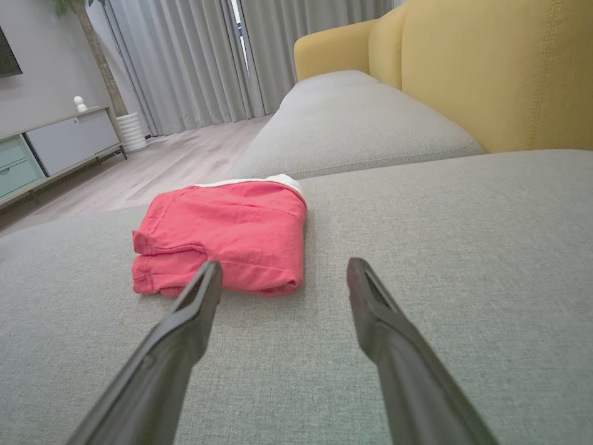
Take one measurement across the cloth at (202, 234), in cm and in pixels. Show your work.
Physical span: about 14.9 cm
Endpoints: (133, 234), (303, 235)
Span in the image = sqrt((303 - 133)^2 + (235 - 234)^2) = 170 px
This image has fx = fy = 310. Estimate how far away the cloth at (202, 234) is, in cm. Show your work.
Depth = focal length * physical span / span in the image = 310 * 14.9 / 170 = 27.2 cm
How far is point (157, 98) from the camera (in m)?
3.611
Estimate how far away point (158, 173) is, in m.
2.209
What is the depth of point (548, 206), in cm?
27.8
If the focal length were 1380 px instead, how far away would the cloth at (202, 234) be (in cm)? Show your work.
Depth = focal length * physical span / span in the image = 1380 * 14.9 / 170 = 121.0 cm
